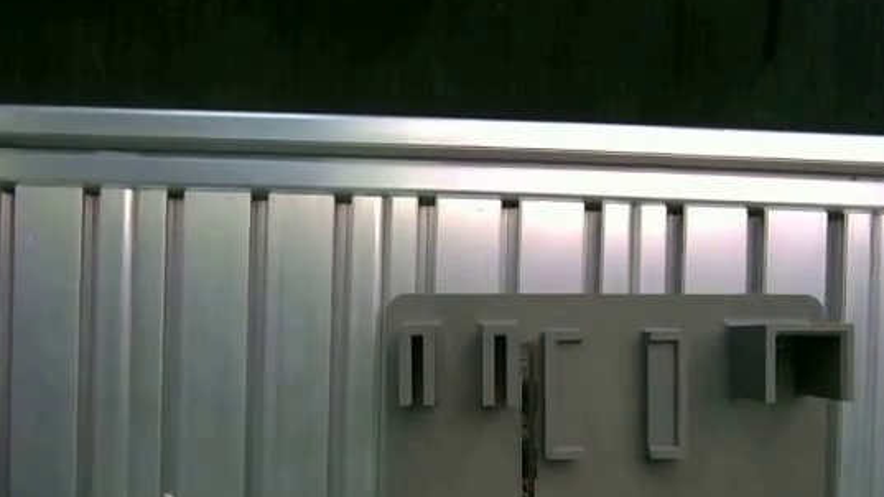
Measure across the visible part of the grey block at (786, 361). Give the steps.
Actual span ≈ 5.0 cm
Edge pixels: (728, 361), (851, 361)
Span in the image = 851 - 728 = 123 px
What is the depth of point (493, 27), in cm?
111.2
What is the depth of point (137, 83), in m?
1.091
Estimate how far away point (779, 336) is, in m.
0.287
